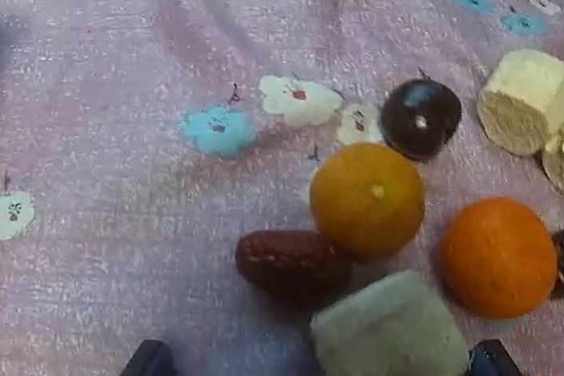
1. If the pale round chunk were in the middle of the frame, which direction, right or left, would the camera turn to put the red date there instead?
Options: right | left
left
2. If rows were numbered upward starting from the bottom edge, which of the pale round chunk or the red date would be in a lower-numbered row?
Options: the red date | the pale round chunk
the pale round chunk
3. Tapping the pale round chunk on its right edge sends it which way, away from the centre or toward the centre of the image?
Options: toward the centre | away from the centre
toward the centre
